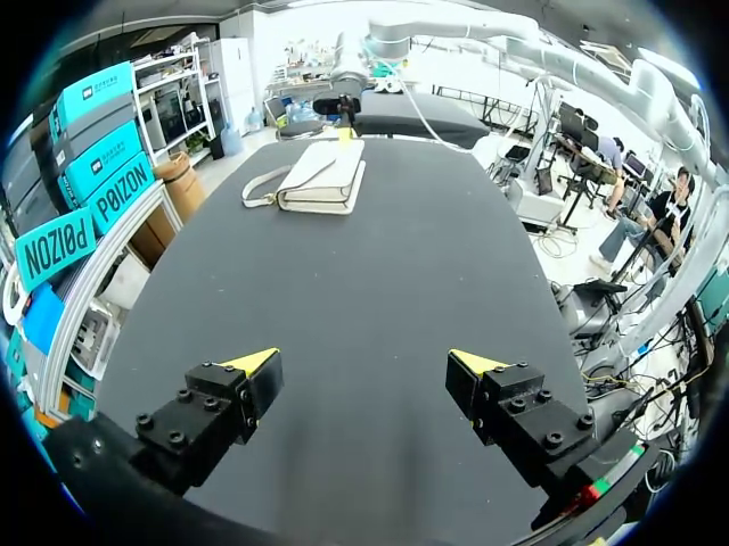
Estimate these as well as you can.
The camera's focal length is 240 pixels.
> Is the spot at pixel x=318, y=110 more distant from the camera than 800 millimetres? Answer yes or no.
no
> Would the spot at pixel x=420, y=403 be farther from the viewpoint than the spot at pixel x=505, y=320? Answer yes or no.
no
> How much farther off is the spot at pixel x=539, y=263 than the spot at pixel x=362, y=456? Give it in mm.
157 millimetres behind.
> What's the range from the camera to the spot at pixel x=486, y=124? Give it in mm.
The camera is 3601 millimetres from the spot at pixel x=486, y=124.
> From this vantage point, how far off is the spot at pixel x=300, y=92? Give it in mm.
Maybe 3591 millimetres.
